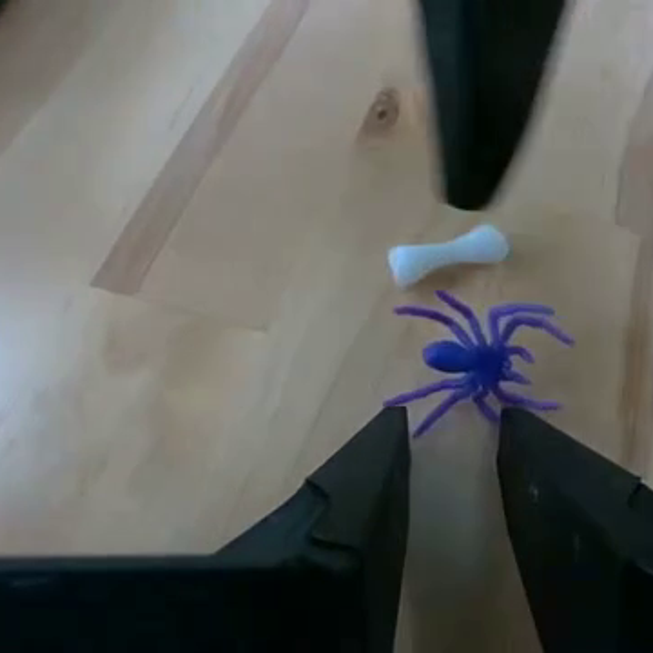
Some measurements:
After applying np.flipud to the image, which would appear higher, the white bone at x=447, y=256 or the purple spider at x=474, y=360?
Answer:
the purple spider
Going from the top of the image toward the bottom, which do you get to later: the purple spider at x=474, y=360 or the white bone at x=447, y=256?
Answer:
the purple spider
